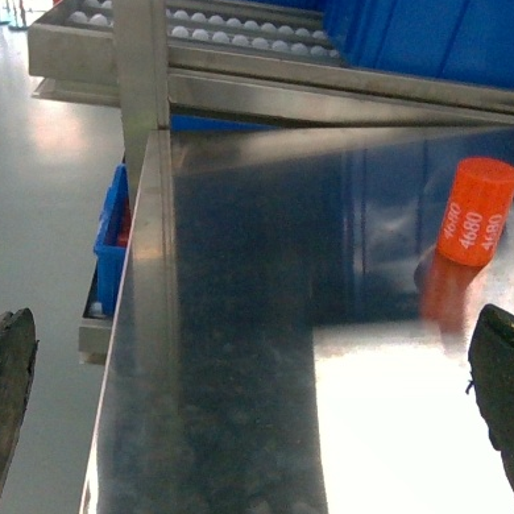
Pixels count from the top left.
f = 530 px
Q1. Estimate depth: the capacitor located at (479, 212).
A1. 0.429m

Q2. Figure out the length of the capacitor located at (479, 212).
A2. 0.093m

